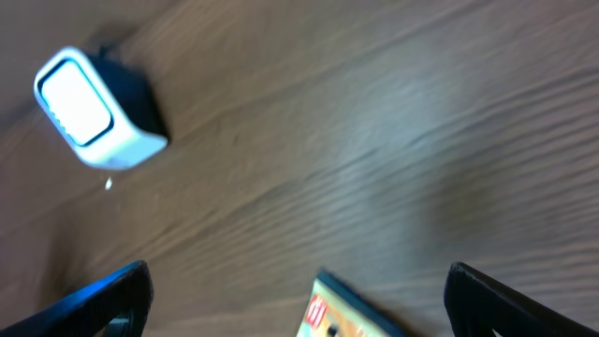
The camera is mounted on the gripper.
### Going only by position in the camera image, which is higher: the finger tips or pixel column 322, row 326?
The finger tips are higher in the camera image.

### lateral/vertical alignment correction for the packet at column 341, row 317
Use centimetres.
That's 4.2 cm to the right and 18.6 cm down.

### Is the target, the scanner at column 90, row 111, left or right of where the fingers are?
Confirmed: left.

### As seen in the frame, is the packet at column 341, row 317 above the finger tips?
No.

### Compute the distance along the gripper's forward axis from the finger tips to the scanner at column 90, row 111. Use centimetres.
Something like 24.9 cm.

